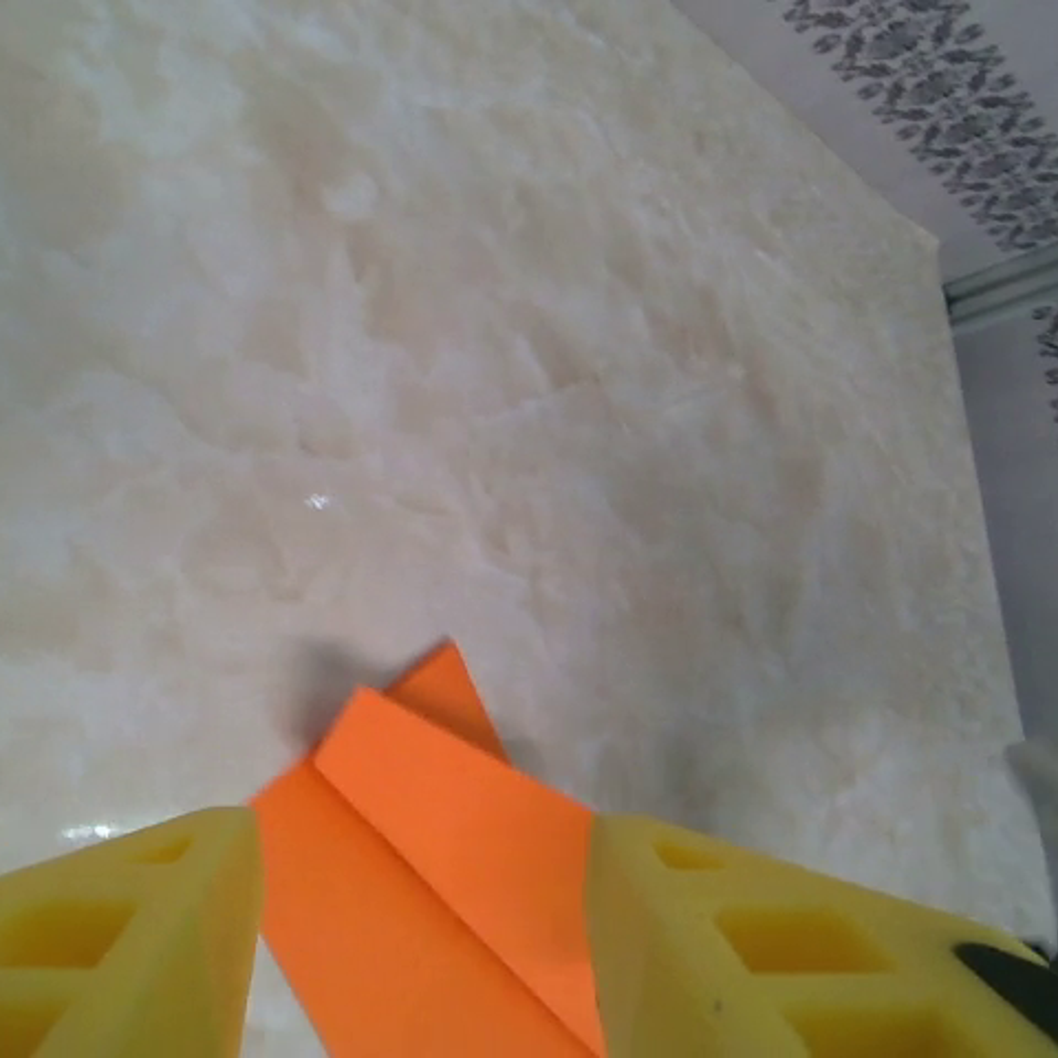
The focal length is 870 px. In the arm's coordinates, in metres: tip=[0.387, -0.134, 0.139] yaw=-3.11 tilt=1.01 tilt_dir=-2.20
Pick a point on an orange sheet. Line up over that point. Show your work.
Orange sheet: pixel (391, 975)
Where the gripper would land: (11, 816)
Gap right in the image ≈ 0.104 m
Gap up in the image ≈ -0.042 m
Image right, in the arm's axes = (cos(yaw), sin(yaw)) = (cos(-3.11), sin(-3.11)) = (-1.000, -0.032)
Image up, in the arm's axes = (-sin(yaw), cos(yaw)) = (0.032, -1.000)
Move = gap right × image right + gap up × image up = 0.104 × (-1.000, -0.032) + (-0.042) × (0.032, -1.000) = (-0.105, 0.039) m
Target = tip + move = (0.387, -0.134) + (-0.105, 0.039) = (0.282, -0.095) m
Length of the move = √((-0.105)² + 0.039²) = 0.112 m
Lined up to begin with (within 0.02 m)? 0.112 ≥ 0.02, so no
